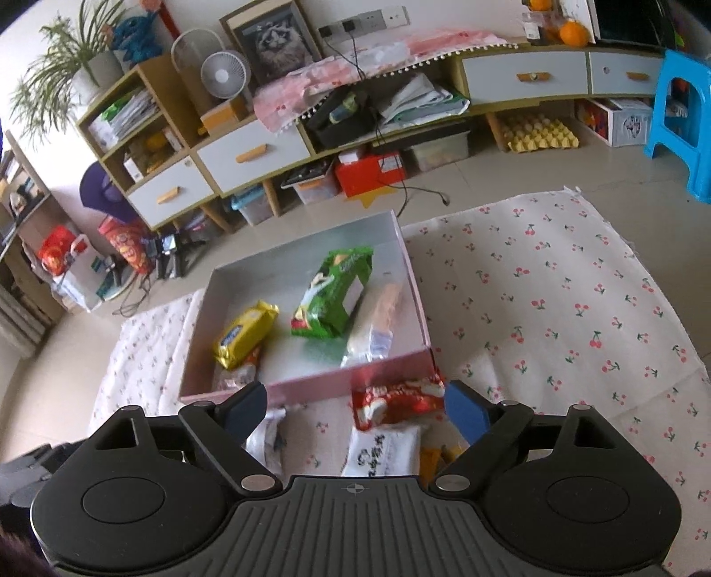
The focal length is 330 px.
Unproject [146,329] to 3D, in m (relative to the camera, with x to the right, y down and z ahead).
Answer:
(-0.355, 0.039, 0.479)

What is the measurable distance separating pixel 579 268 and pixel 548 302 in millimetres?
57

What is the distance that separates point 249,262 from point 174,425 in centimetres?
35.8

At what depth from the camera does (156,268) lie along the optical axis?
1328mm

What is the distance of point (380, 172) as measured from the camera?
1.05 meters

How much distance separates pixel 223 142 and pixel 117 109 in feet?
1.46

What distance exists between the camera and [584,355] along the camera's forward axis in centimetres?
23.3

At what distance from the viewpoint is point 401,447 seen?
0.22 meters

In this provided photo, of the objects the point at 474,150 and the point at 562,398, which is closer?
the point at 562,398

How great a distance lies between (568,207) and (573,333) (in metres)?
0.18

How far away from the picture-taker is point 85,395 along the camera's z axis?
3.423 ft

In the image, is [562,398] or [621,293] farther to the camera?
[621,293]

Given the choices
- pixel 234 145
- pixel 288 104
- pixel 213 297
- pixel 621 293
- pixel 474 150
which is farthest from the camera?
pixel 474 150

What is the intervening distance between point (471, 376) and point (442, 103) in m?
0.92

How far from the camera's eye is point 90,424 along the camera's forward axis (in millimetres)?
386

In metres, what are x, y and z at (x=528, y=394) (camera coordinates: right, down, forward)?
(0.138, 0.071, 0.234)

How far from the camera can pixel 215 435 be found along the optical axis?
0.240 ft

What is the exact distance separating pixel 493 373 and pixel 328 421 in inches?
5.85

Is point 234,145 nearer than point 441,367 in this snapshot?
No

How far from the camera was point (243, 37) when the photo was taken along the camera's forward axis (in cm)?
84.5

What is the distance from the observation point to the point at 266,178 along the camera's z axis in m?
1.06

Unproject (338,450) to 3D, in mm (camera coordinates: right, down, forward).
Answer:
(-15, 121, 260)

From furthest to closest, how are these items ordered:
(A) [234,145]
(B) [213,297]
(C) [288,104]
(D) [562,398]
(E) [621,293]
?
(A) [234,145]
(C) [288,104]
(B) [213,297]
(E) [621,293]
(D) [562,398]
